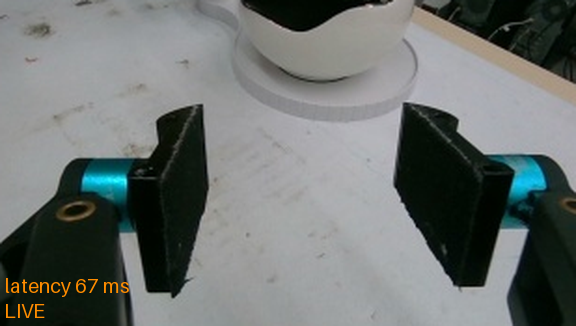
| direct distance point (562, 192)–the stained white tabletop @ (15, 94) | 36.7cm |
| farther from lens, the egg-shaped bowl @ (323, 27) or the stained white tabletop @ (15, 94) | The stained white tabletop |
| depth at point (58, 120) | 29.8cm |
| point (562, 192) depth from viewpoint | 7.8cm |
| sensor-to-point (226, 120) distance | 31.3cm |
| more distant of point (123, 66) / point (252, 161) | Point (123, 66) |
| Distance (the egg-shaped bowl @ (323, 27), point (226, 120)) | 10.1cm |
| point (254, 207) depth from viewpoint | 25.6cm |
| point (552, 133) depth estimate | 33.1cm |
